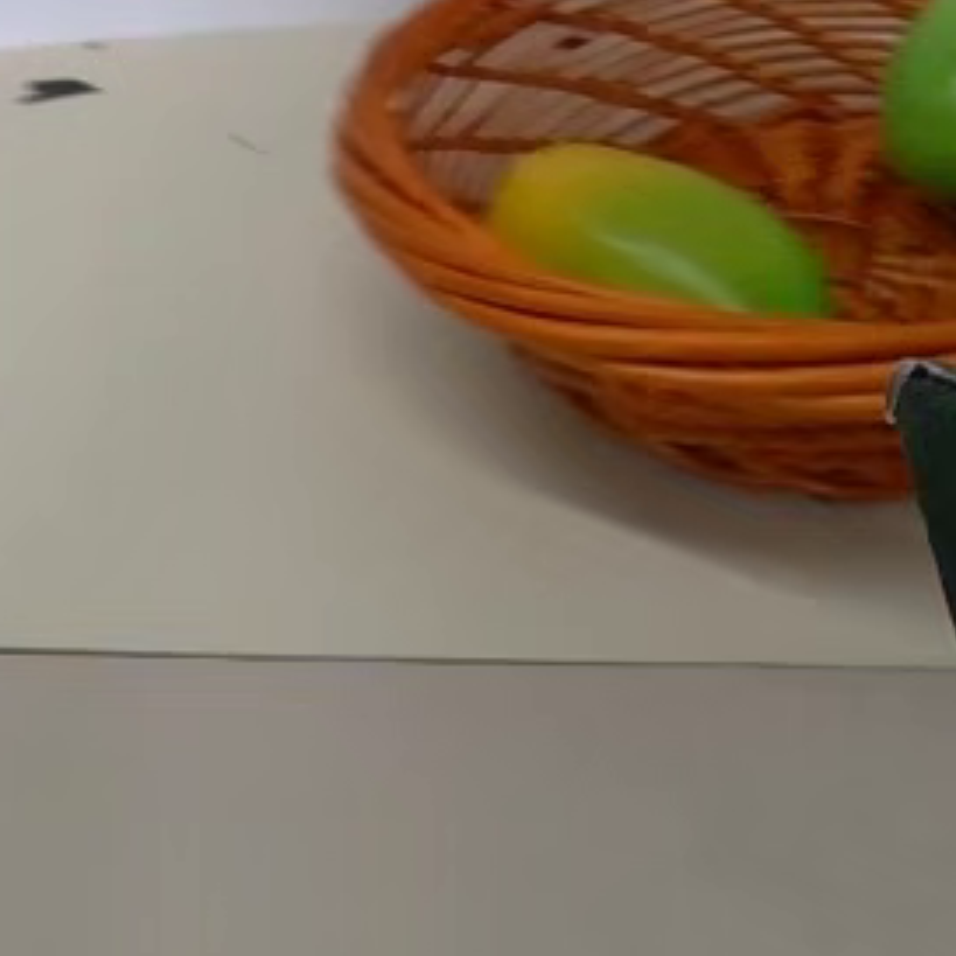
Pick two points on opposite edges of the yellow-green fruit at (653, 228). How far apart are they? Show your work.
Physical span: about 8.7 cm
Edges: (495, 189), (824, 271)
Span in pixels = sqrt((824 - 495)^2 + (271 - 189)^2) = 339 px
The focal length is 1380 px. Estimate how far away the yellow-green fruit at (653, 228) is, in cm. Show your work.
Depth = focal length * physical span / span in pixels = 1380 * 8.7 / 339 = 35.4 cm
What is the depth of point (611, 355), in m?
0.294
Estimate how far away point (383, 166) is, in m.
0.359
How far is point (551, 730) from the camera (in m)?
0.292
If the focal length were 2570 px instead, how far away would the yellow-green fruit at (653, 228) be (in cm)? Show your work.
Depth = focal length * physical span / span in pixels = 2570 * 8.7 / 339 = 66.0 cm
